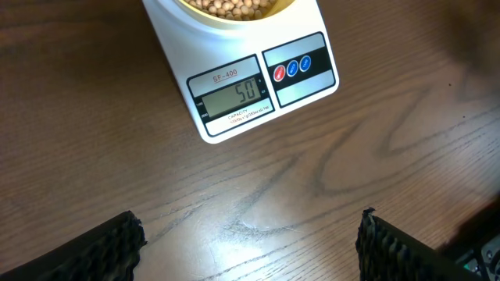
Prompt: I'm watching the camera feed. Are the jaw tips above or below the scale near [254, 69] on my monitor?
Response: below

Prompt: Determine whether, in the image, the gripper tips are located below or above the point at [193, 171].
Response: below

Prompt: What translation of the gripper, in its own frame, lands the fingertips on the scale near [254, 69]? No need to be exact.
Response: 0 cm to the right, 3 cm up, 16 cm forward

